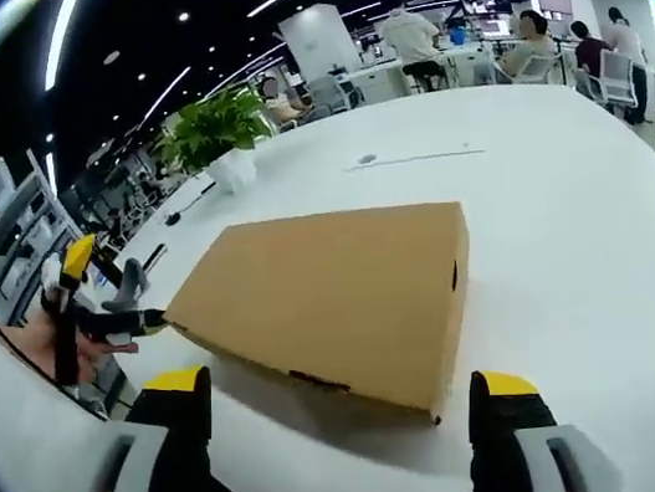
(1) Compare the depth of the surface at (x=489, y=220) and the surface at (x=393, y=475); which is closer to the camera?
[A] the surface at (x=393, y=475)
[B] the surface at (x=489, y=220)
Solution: [A]
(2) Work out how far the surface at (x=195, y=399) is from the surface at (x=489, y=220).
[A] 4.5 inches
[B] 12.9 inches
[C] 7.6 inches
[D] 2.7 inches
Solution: [B]
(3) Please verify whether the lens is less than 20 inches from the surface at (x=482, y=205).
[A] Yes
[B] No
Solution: [A]
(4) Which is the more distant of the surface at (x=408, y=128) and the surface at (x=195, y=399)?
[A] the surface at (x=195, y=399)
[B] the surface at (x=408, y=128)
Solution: [B]
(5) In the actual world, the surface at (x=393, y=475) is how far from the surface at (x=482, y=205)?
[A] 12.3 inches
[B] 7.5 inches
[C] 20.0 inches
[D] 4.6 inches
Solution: [A]
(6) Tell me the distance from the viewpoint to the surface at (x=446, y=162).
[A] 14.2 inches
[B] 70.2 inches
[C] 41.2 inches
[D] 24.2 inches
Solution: [A]
